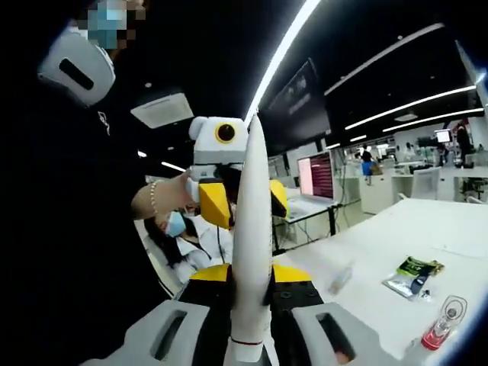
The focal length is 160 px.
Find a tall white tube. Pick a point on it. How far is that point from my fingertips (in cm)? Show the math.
Where the fingertips would meet: pixel (267, 255), depth ≈ 12.8 cm
Tall white tube: pixel (253, 251), depth ≈ 8.7 cm
Forward = object depth − fingertip depth = 8.7 − 12.8 = -4.1 cm
Right of the fingertips ≈ -1.2 cm
Down from the fingertips ≈ -2.1 cm
Total distance = √(forward² + right² + down²) = √((-4.1)² + (-1.2)² + (-2.1)²) = 4.8 cm
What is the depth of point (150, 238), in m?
0.661
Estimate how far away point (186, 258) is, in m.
0.730
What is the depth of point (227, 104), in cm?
304.2
